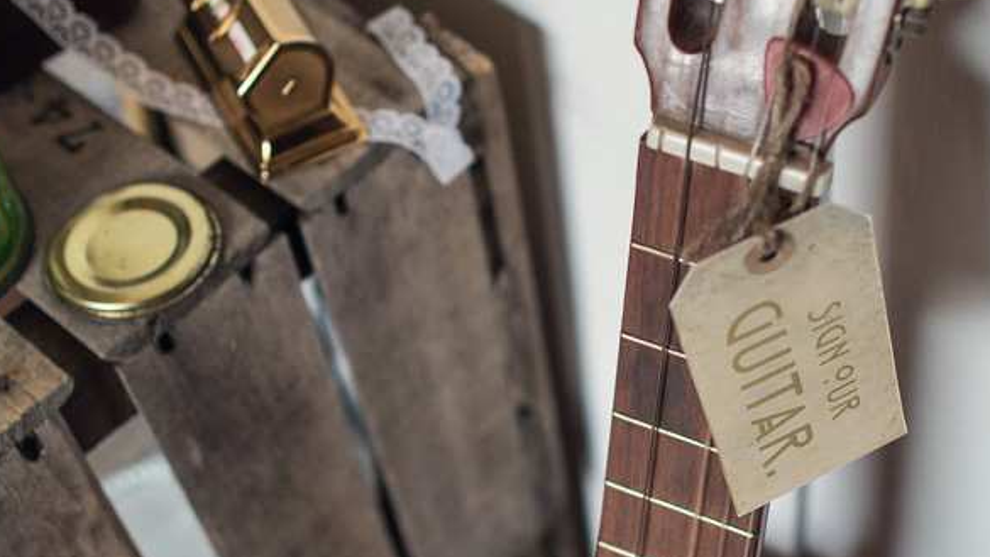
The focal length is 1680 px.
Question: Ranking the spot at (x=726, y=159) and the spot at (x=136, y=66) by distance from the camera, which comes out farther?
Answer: the spot at (x=136, y=66)

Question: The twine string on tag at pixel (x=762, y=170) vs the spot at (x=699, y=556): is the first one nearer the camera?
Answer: yes

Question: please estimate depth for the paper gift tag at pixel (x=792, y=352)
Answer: 55.0 cm

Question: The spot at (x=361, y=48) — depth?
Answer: 75.0 cm

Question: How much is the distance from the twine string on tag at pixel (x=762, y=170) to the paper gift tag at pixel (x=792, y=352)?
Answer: 6.2 cm

